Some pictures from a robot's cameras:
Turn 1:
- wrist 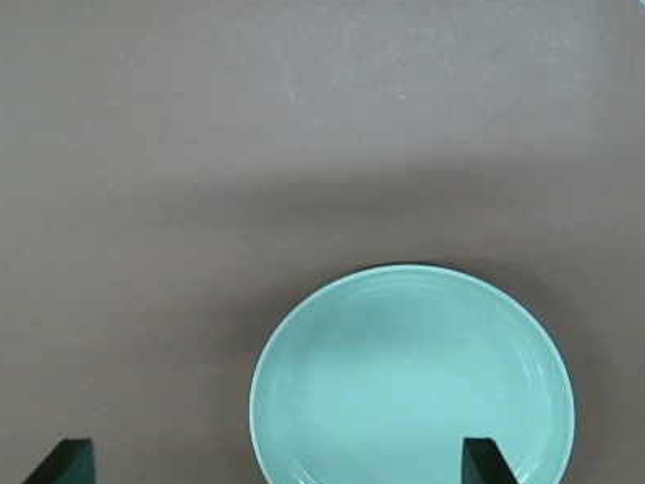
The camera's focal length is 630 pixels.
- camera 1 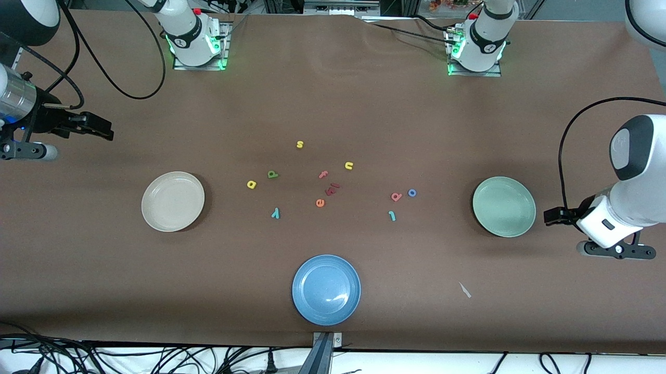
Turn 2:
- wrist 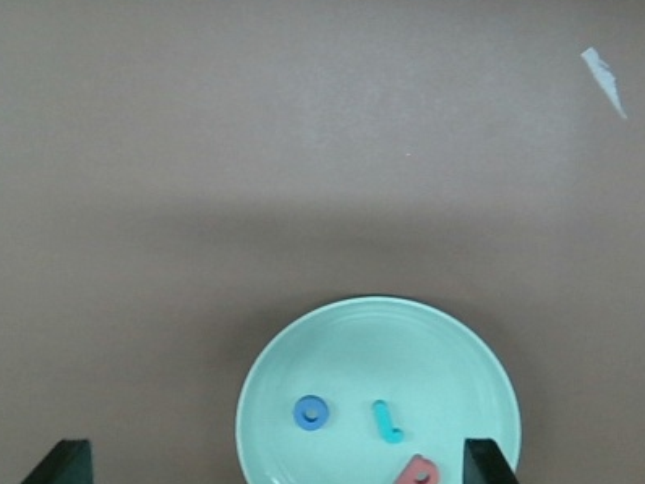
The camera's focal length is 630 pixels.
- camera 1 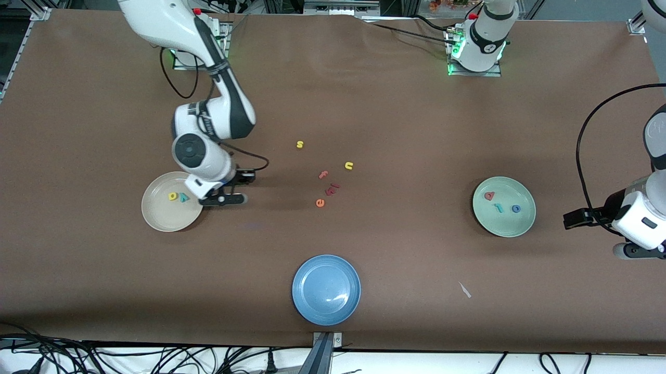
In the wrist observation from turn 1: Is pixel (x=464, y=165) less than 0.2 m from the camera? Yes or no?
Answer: no
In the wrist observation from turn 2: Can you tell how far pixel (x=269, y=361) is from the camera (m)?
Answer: Pixel (x=269, y=361) has a depth from the camera of 0.448 m.
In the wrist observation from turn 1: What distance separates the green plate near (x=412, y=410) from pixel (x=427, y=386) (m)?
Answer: Taking depth into account, the green plate near (x=412, y=410) and pixel (x=427, y=386) are 0.019 m apart.
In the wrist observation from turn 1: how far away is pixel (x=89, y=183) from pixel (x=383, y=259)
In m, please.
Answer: In the real scene, pixel (x=383, y=259) and pixel (x=89, y=183) are separated by 0.195 m, point to point.
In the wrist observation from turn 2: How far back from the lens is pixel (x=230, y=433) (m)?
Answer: The distance between the camera and pixel (x=230, y=433) comes out to 0.478 m.
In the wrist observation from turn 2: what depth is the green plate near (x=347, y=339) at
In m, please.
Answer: The depth of the green plate near (x=347, y=339) is 0.456 m.
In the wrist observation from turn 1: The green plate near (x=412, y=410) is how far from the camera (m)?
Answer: In camera coordinates, the green plate near (x=412, y=410) has a depth of 0.410 m.
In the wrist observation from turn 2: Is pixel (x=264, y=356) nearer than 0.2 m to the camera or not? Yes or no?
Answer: no
